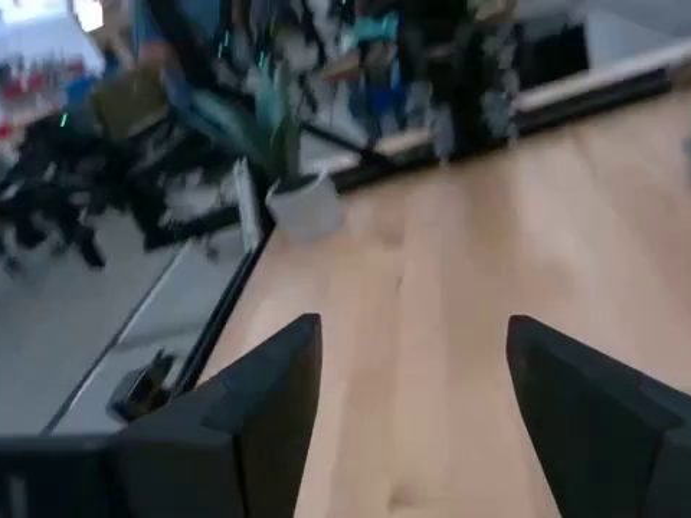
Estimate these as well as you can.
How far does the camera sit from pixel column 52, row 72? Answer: 4525 mm.
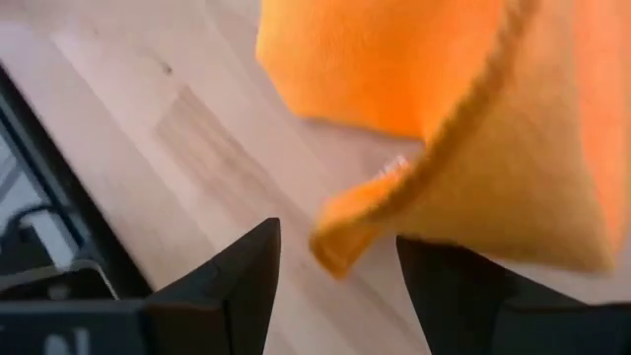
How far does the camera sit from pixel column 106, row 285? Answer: 164 mm.
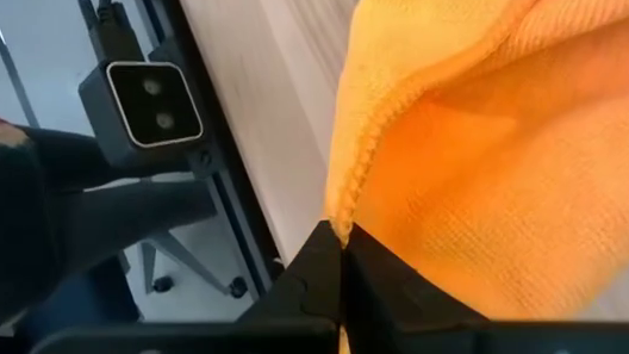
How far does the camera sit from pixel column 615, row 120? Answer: 124 mm.
